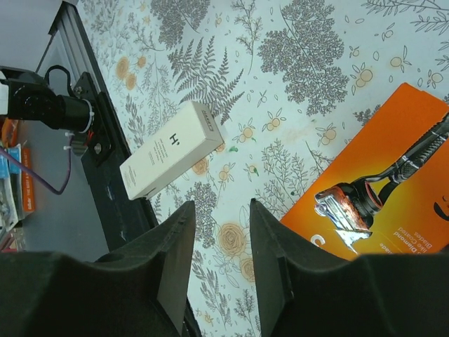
Q: Give the sideways direction in the photo in which the white box at pixel (189, 136) must be moved to align with the gripper.
A) left
B) right
A: B) right
Q: If the goal is clearance from the orange pack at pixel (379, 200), is the correct sideways move for the gripper right or left?
A) left
B) right
A: A) left
Q: The white box at pixel (189, 136) stays where it is. Does the orange pack need to move up or down in the image to get there?
A) up
B) down
A: A) up
